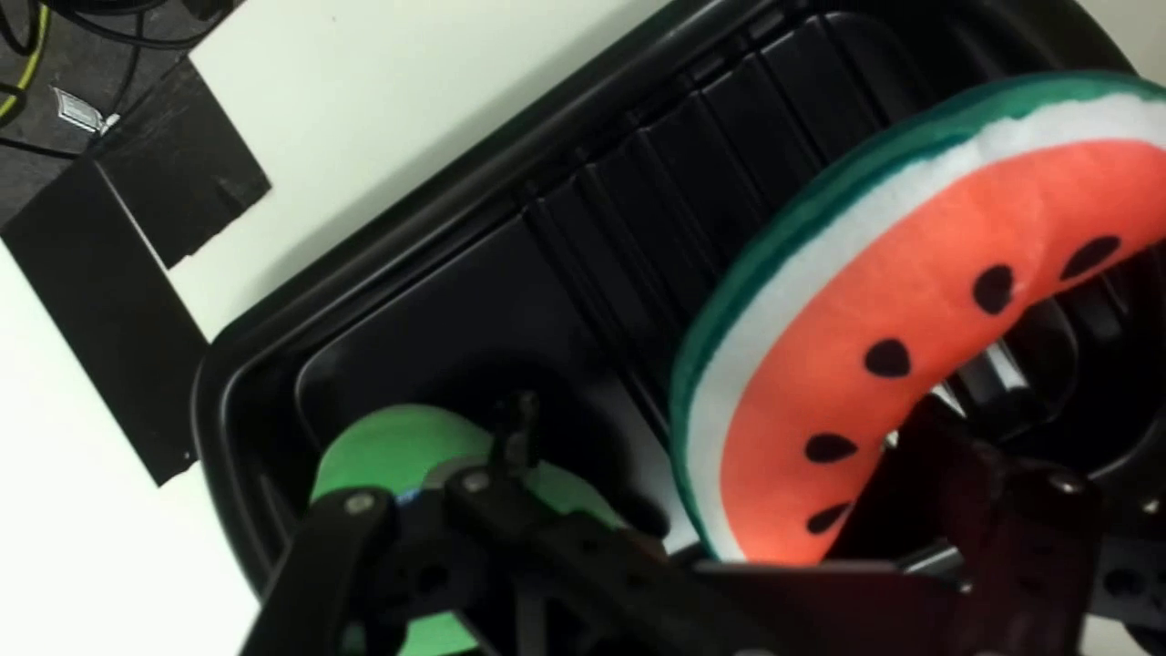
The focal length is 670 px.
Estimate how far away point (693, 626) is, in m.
0.07
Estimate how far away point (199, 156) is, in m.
0.22
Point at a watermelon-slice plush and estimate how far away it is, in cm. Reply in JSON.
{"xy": [997, 197], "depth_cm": 11.5}
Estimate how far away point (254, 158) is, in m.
0.21
